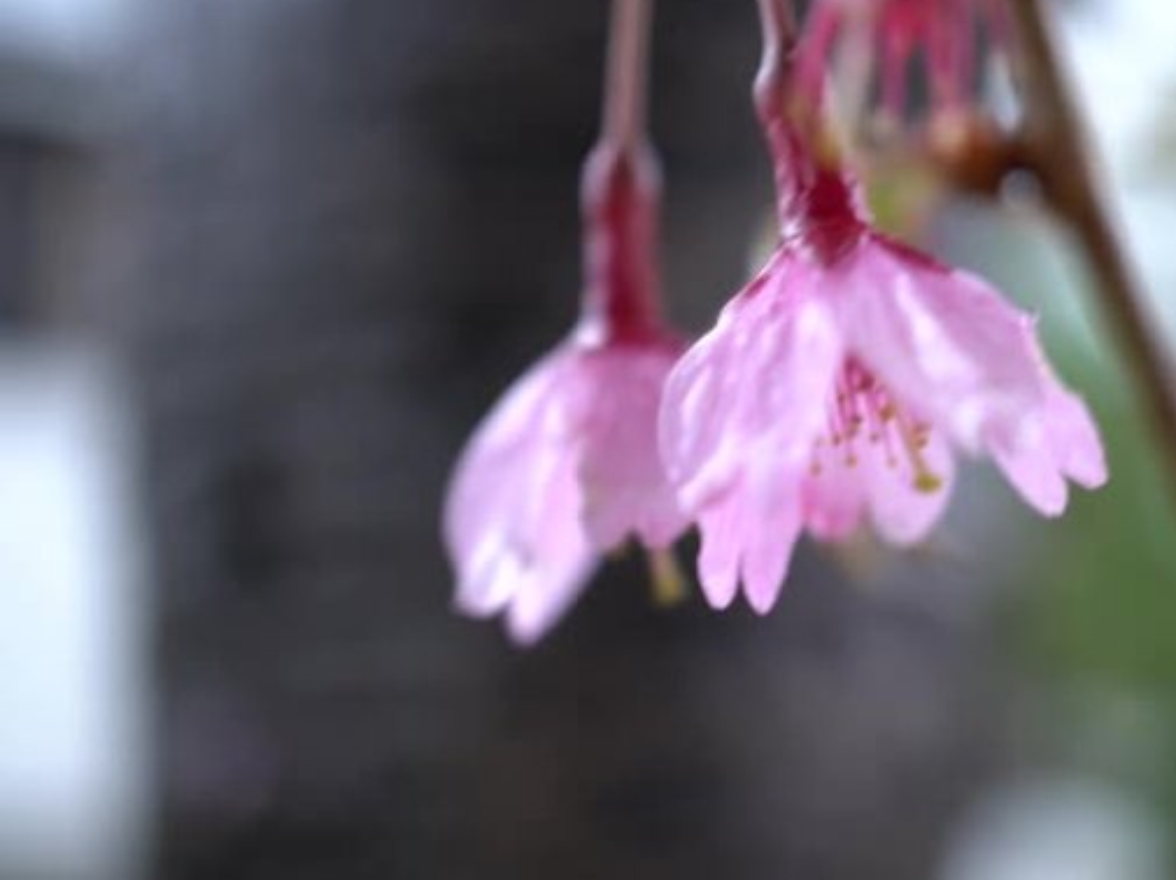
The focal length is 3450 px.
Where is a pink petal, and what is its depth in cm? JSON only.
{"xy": [520, 506], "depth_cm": 19.1}
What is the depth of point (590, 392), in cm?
19.0
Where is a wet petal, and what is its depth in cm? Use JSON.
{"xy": [967, 368], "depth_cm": 16.4}
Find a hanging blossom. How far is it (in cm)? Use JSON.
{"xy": [571, 429], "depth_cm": 18.8}
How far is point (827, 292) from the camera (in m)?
0.170
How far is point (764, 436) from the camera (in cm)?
16.4
